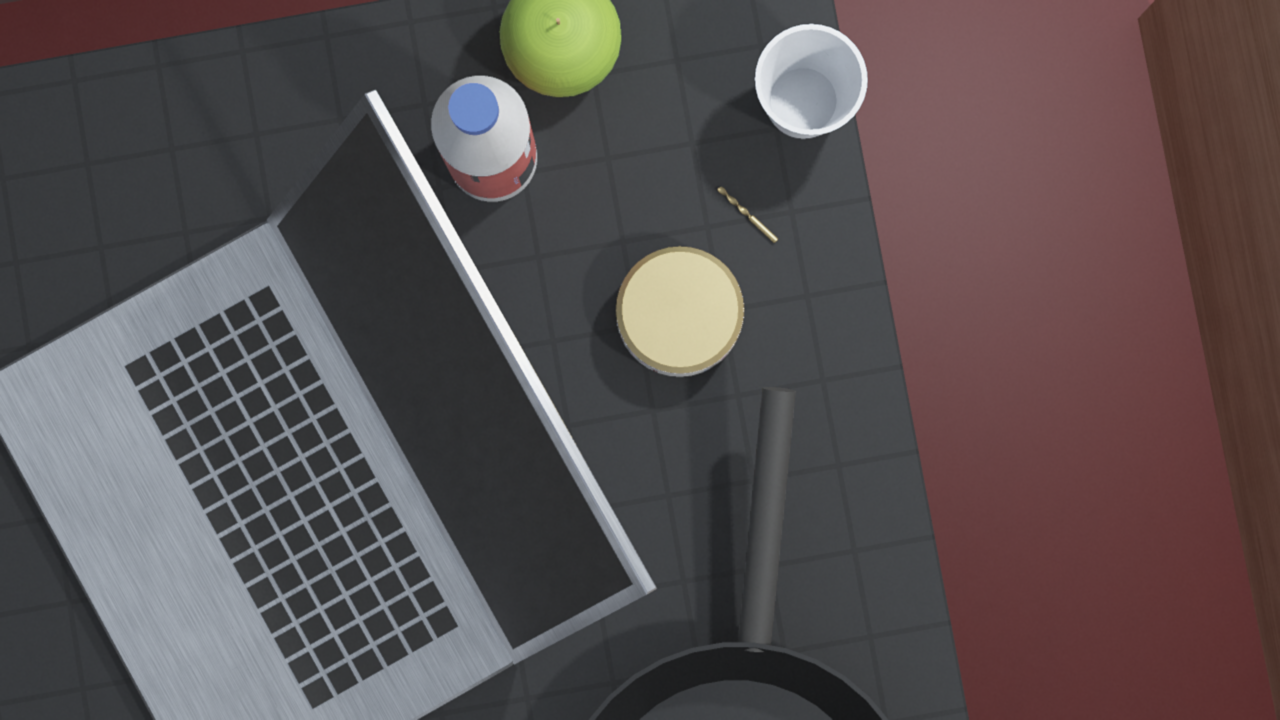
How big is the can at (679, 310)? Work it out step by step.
Real span ≈ 8.5 cm
Edges: (634, 356), (724, 266)
Apparent span = √((724 - 634)² + (356 - 266)²) = 127 px
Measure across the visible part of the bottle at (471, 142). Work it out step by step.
Real span ≈ 5.8 cm
Edges: (441, 153), (529, 124)
Apparent span = √((529 - 441)² + (153 - 124)²) = 93 px
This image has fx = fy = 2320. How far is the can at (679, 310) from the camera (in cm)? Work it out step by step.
Distance = focal length × real span / apparent span = 2320 × 8.5 / 127 = 155.3 cm
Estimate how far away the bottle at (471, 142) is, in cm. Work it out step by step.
Distance = focal length × real span / apparent span = 2320 × 5.8 / 93 = 144.7 cm
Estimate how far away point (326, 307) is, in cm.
155.3
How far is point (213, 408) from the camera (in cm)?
156.1
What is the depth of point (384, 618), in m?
1.549
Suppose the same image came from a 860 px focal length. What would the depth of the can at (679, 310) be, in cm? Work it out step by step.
Distance = focal length × real span / apparent span = 860 × 8.5 / 127 = 57.6 cm
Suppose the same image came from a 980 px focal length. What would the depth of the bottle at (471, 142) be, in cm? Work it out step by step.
Distance = focal length × real span / apparent span = 980 × 5.8 / 93 = 61.1 cm
